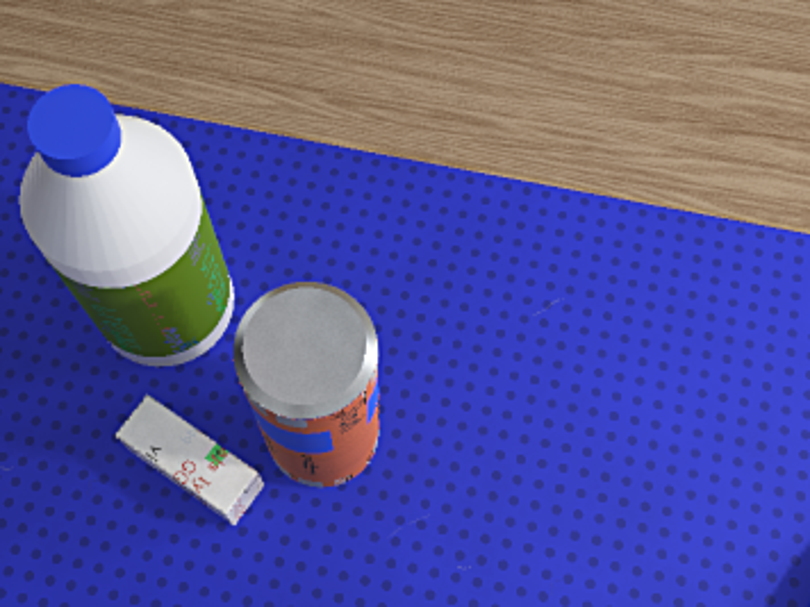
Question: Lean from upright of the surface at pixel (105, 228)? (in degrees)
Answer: 32

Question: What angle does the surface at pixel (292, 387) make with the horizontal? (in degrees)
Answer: 0

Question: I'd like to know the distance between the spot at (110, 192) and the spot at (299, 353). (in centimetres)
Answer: 9.1

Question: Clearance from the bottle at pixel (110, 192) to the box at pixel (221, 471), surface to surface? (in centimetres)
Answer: 2.3

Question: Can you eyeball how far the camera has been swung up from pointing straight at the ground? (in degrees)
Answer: 21

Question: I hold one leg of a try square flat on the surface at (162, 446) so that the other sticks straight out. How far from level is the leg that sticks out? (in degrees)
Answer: 89

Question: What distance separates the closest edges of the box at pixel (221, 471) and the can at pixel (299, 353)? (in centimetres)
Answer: 1.0

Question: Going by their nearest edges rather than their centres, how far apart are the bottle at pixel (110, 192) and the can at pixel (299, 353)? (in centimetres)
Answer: 4.5

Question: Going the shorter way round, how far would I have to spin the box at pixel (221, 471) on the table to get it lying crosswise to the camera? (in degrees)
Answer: 34

